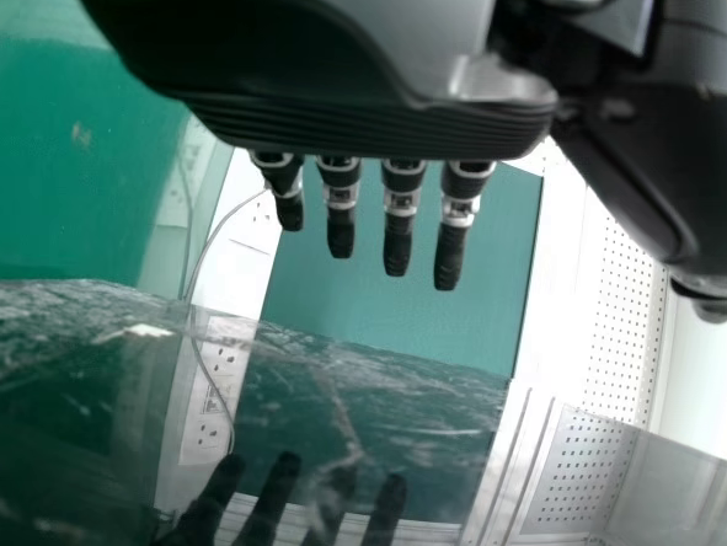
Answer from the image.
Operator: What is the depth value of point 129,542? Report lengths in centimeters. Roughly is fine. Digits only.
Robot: 5
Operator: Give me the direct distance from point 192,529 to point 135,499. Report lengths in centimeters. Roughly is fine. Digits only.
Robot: 1
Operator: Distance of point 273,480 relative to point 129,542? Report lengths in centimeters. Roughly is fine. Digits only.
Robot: 3
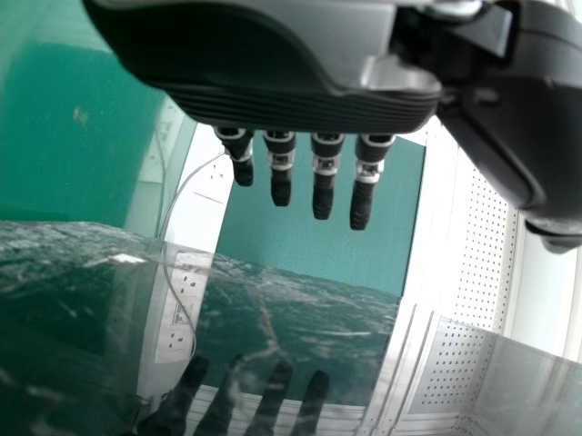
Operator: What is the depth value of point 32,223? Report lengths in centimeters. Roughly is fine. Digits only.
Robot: 18
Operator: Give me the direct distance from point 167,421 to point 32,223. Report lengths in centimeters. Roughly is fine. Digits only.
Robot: 19
